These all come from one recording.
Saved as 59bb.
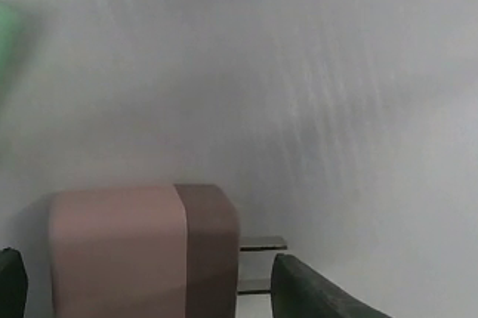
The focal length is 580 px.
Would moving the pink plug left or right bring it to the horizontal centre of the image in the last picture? right
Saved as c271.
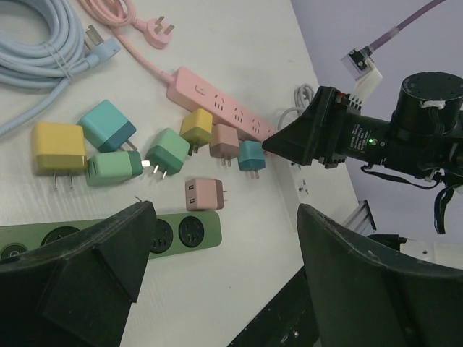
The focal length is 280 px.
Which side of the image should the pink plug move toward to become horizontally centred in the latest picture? right
